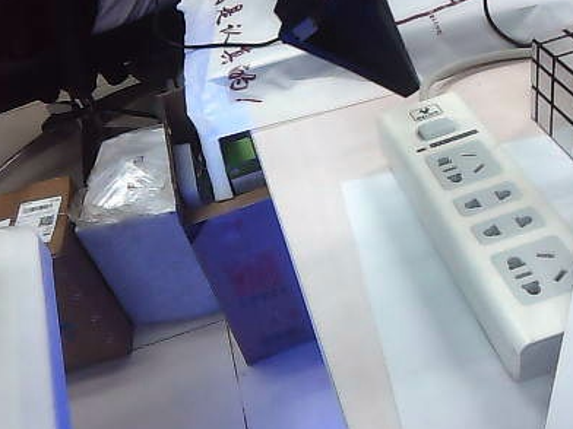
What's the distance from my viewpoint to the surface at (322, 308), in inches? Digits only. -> 13.9
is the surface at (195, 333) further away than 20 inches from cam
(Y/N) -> Y
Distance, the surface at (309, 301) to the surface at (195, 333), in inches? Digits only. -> 41.9
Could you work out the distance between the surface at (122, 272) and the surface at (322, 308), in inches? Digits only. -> 40.8
